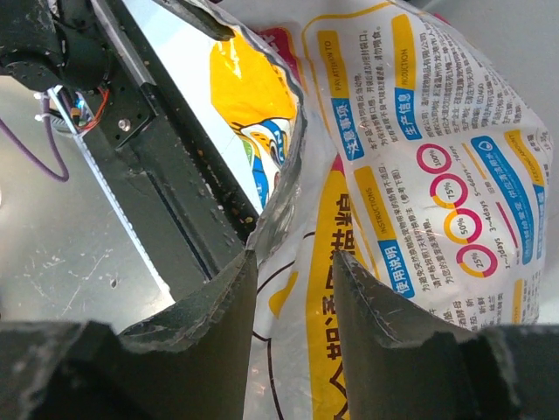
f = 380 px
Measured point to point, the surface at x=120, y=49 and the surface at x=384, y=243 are forty-one centimetres apart.
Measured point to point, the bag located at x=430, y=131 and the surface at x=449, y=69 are three centimetres apart.
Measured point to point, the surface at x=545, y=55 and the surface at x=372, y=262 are twenty-seven centimetres apart.
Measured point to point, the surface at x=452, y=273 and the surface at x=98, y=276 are forty-six centimetres apart.
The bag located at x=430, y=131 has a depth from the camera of nineteen centimetres.
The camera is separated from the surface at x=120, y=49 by forty-five centimetres.
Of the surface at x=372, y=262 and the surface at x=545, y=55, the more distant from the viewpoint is the surface at x=545, y=55.
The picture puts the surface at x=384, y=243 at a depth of eighteen centimetres.
